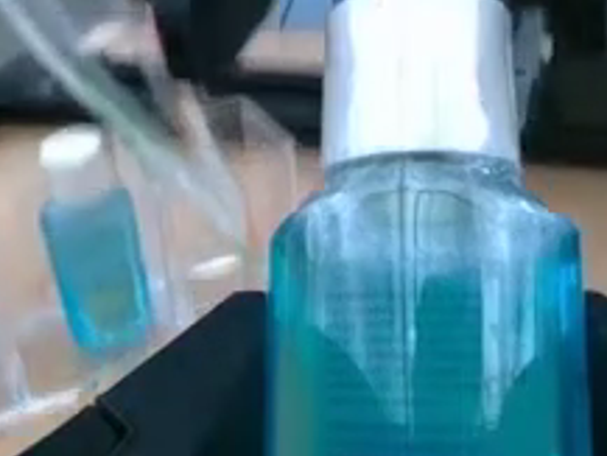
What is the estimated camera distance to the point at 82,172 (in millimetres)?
334

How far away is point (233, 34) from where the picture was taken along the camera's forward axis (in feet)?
0.41

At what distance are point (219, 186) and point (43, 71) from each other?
276mm

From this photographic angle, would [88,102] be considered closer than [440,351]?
No

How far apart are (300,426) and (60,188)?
0.861ft

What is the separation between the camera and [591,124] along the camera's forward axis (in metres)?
0.48

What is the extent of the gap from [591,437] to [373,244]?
0.03 metres

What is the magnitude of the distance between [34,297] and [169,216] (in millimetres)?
95

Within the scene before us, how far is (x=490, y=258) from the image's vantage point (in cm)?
9.0

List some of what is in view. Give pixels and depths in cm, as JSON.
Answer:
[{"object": "white cap", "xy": [415, 74], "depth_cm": 9.7}]

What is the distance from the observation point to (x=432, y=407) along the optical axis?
0.09 meters

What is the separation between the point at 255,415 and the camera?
0.09 meters

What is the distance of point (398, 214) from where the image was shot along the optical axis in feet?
0.30

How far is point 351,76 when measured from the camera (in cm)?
10.0

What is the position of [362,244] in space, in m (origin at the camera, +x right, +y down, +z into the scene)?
(0.006, 0.002, 0.091)

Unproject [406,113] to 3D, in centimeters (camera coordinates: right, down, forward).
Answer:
(1.1, -1.2, 9.6)

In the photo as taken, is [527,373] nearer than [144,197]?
Yes
